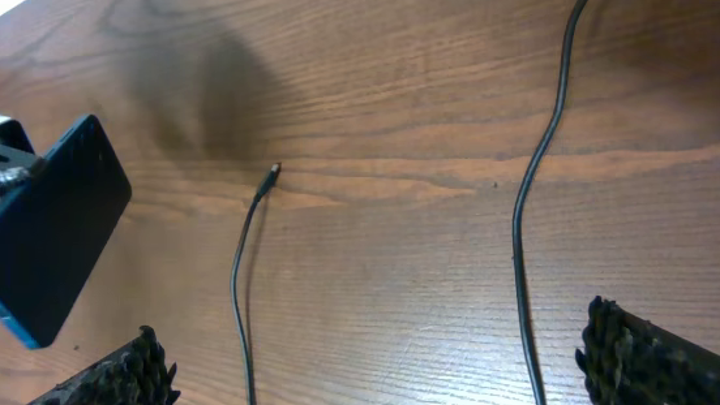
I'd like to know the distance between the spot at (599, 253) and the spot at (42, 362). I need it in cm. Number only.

64.8

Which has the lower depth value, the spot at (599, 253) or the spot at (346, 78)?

spot at (599, 253)

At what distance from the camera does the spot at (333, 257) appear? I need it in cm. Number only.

33.3

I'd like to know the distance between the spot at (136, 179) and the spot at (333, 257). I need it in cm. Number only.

27.2

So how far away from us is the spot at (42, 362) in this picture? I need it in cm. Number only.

54.1

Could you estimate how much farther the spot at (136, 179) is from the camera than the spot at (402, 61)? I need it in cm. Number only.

15.3

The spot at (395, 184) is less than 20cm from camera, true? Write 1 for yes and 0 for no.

0

